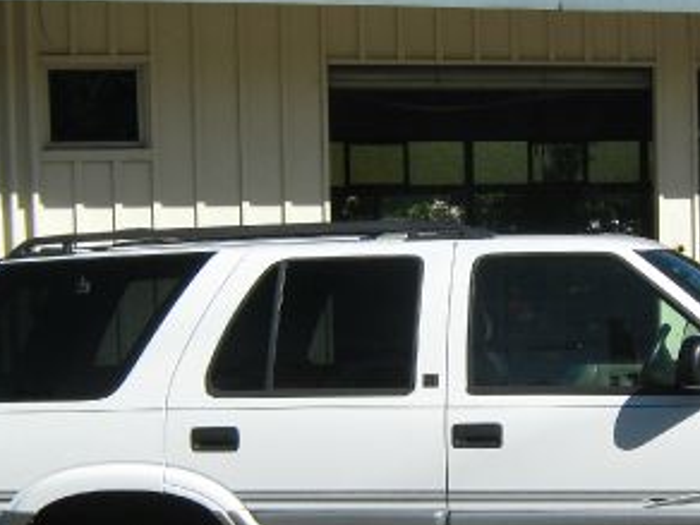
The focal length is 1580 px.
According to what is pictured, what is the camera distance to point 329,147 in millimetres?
13930

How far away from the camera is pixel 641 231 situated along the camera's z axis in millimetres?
14897

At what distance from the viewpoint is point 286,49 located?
13.7m

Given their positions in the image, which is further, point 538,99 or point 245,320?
point 538,99

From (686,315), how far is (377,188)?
8.72 metres

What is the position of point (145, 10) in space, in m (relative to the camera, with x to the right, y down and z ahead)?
(-1.69, -2.09, 13.41)

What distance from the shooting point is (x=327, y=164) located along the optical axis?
1376cm

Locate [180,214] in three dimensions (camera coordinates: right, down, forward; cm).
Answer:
(-141, -40, 1342)

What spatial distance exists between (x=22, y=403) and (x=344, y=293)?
1.24 m

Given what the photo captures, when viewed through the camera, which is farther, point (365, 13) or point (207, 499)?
point (365, 13)

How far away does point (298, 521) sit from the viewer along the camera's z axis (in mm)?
5584

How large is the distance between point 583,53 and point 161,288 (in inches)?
356

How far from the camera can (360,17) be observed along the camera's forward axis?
1381 cm

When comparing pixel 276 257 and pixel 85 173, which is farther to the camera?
pixel 85 173

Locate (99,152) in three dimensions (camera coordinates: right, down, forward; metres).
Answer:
(-2.07, -0.91, 13.35)

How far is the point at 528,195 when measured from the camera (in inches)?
576

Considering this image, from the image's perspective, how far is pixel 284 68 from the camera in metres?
13.6

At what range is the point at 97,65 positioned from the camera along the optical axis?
1342 cm

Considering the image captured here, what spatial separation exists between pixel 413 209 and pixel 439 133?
73cm

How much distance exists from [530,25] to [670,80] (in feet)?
4.71

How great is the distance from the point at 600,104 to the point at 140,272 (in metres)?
9.21
